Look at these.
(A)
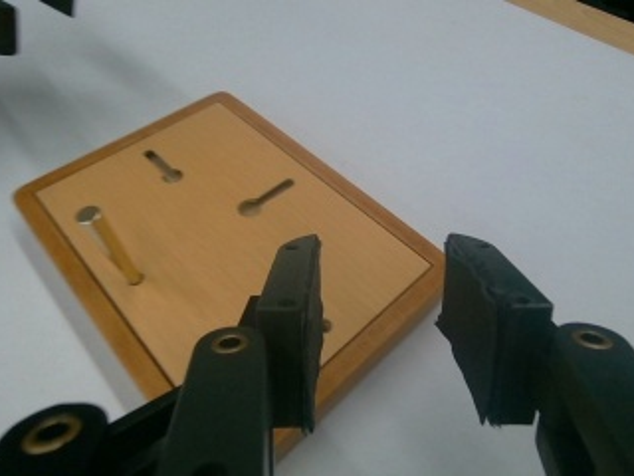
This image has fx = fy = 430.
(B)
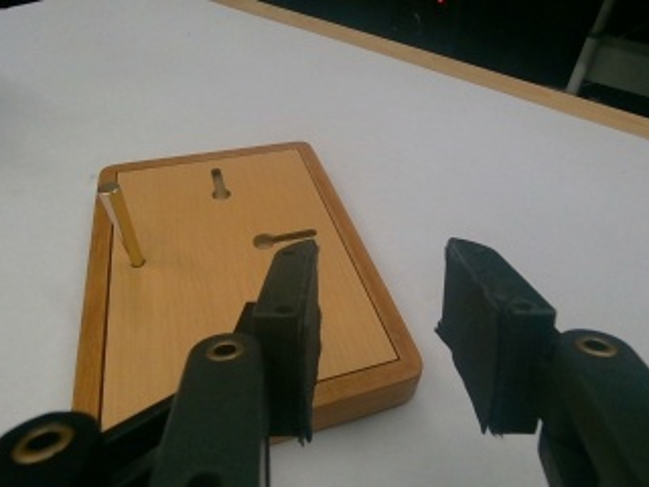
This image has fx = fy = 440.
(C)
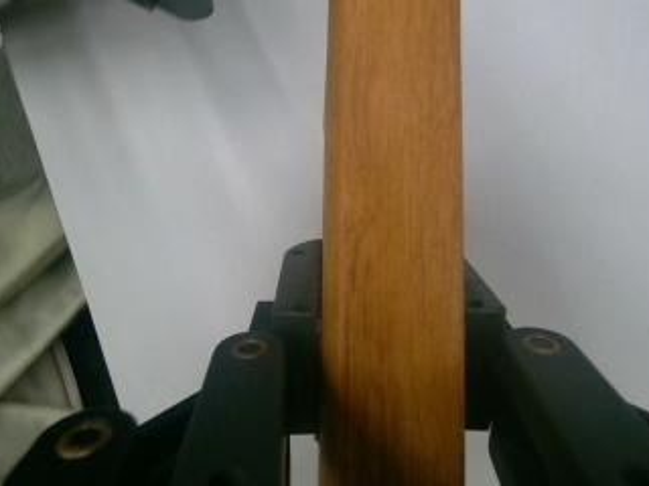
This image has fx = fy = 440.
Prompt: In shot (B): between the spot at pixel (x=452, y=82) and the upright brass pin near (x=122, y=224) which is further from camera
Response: the spot at pixel (x=452, y=82)

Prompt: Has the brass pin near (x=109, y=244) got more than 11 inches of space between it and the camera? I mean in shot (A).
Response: no

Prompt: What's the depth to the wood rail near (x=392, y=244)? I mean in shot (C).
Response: 2.8 inches

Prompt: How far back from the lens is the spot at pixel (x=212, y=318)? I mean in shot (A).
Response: 6.6 inches

